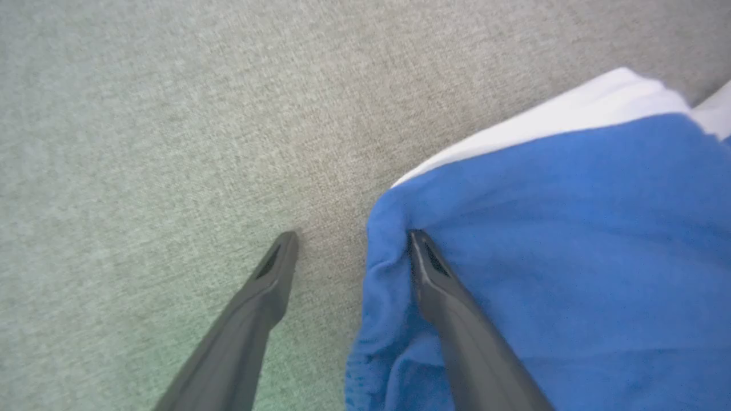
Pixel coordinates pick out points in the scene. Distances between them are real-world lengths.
As the crow flies, pixel (101, 13) to pixel (502, 253) is 19.1 cm.
Of pixel (625, 37) and pixel (502, 253), nearest the camera position is pixel (502, 253).
Measured from the camera, pixel (119, 246) is 9.6 cm away.
Measured from the camera, pixel (134, 131) is 10.3 cm away.
The estimated depth of pixel (137, 152) from the camera is 10.2 cm.
Pixel (101, 13) has a depth from the camera of 11.3 cm.
The direct distance between pixel (100, 214) and pixel (137, 152) works out to 2.6 cm.
In camera coordinates, pixel (100, 214) has a depth of 9.7 cm.
